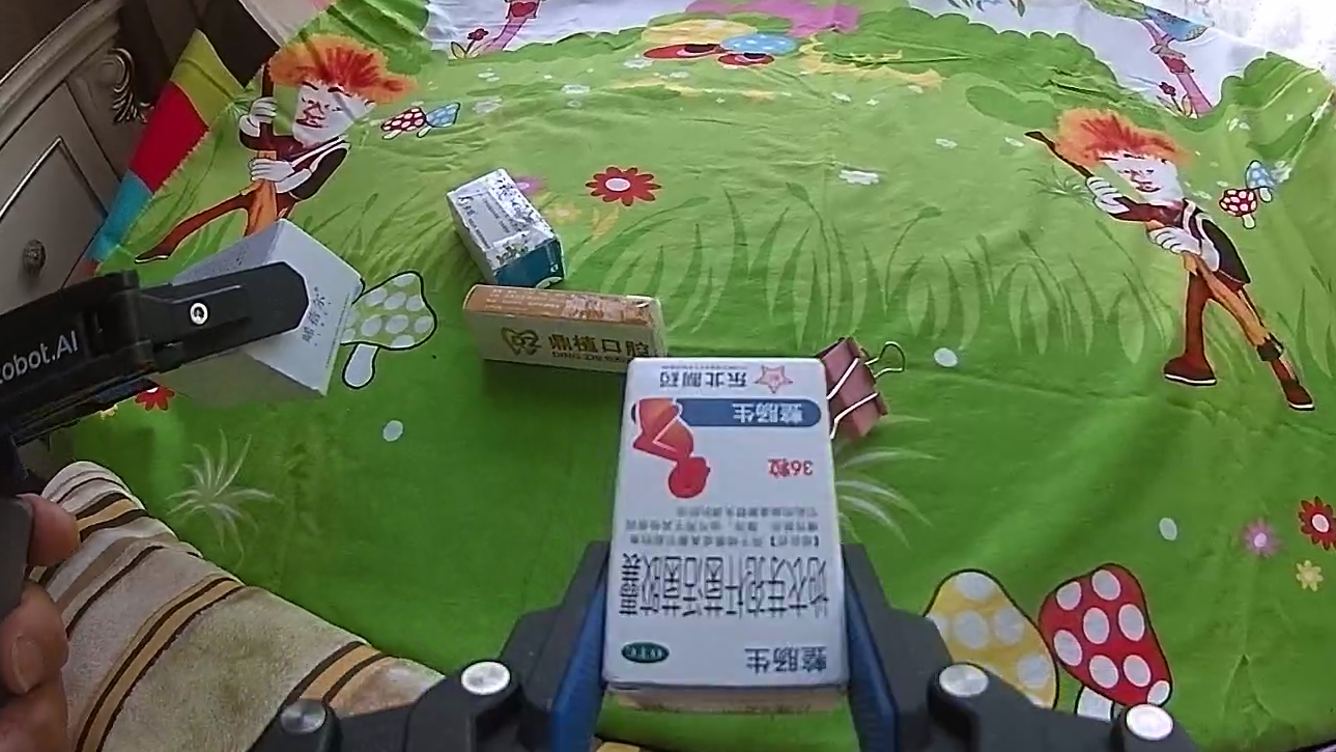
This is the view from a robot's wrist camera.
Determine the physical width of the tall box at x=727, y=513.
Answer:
4.0 centimetres or so.
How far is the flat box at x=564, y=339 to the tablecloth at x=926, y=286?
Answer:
~15.9 centimetres
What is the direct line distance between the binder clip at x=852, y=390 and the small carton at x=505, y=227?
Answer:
I get 16.9 centimetres.
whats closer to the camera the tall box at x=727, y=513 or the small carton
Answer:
the tall box
